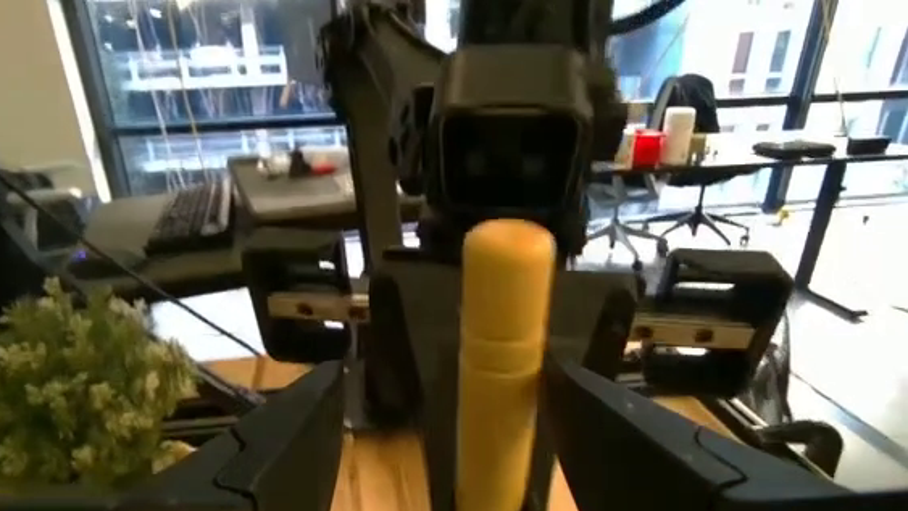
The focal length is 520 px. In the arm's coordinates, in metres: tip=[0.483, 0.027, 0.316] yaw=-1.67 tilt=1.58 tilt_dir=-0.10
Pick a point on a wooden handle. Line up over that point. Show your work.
Wooden handle: at (508, 247)
Spot straight below the gripper: (457, 378)
Offset right in the picture ≈ 0.009 m
Offset up in the picture ≈ -0.006 m, after correcting for the viewing angle (in raw pixels, the point is above the landing spot)
Picture right, in the arm's axes = (cos(yaw), sin(yaw)) = (cos(-1.67), sin(-1.67)) = (-0.099, -0.995)
Picture up, in the arm's axes = (-sin(yaw), cos(yaw)) = (0.995, -0.099)
Move = offset right × picture right + offset up × picture up = 0.009 × (-0.099, -0.995) + (-0.006) × (0.995, -0.099) = (-0.007, -0.008) m
Target = tip + move = (0.483, 0.027) + (-0.007, -0.008) = (0.476, 0.019) m
Distance to move = √((-0.007)² + (-0.008)²) = 0.011 m
Already lined up (within 0.02 m)? 0.011 < 0.02, so yes
